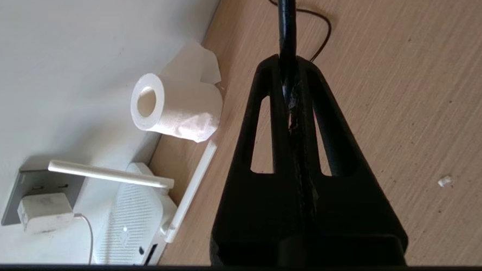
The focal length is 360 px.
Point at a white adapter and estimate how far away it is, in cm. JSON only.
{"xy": [44, 213], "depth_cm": 46.8}
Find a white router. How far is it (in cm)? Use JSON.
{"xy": [134, 220], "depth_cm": 53.8}
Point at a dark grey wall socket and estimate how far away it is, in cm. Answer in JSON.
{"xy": [31, 186], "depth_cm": 47.6}
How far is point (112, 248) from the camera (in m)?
0.567
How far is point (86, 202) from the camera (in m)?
0.547
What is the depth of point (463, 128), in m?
0.298
